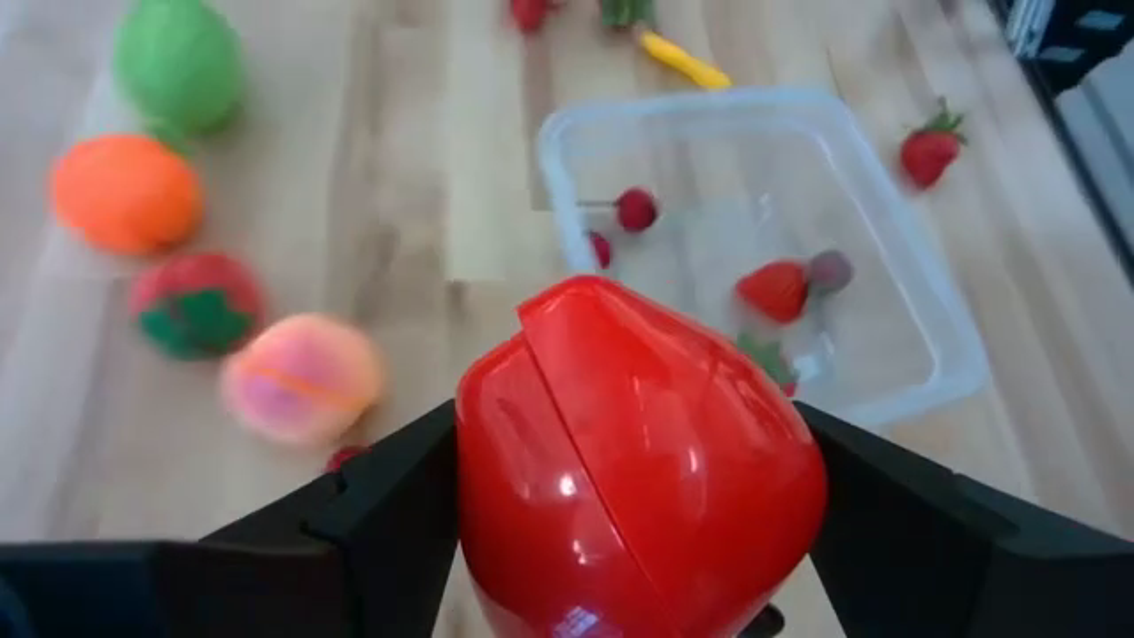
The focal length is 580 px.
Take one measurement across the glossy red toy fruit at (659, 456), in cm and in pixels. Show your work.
Actual span ≈ 5.4 cm
Edges: (458, 456), (821, 456)
Apparent span = 821 − 458 = 363 px
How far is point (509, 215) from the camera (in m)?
0.31
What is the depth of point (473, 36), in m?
0.35
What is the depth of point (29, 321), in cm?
23.9
